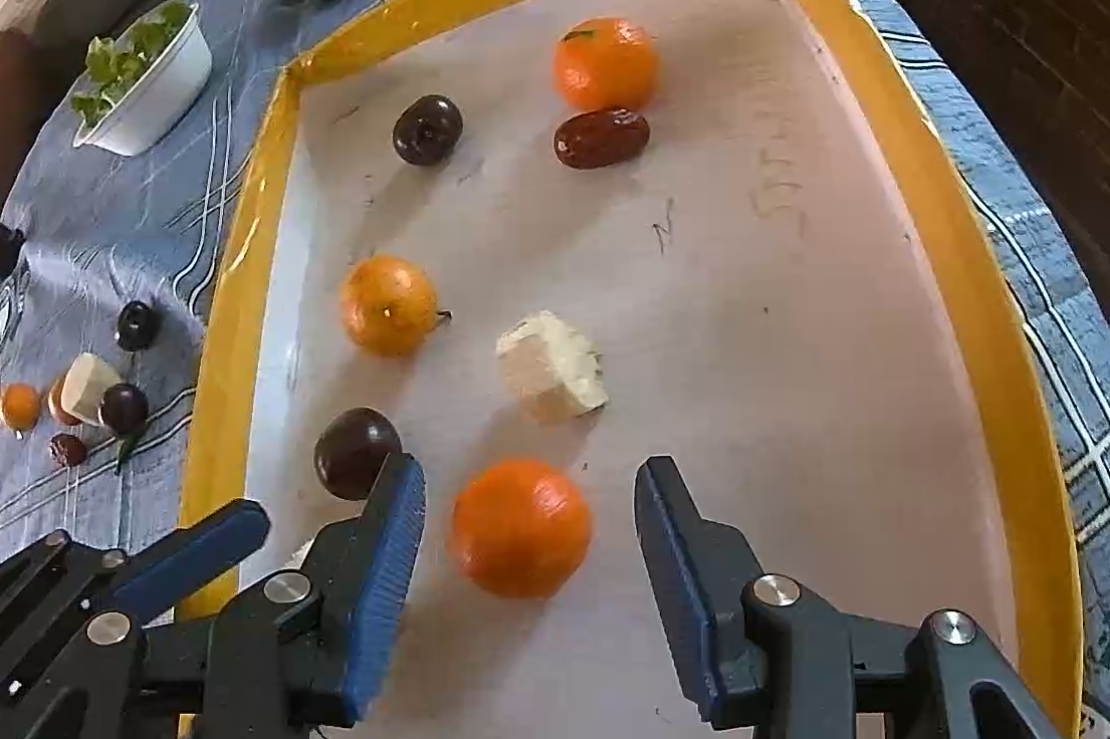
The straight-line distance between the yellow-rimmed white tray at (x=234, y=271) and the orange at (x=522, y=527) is 6.2 inches.
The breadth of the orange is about 1.3 inches.
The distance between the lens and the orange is 5.3 inches.
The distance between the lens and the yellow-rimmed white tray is 8.8 inches.
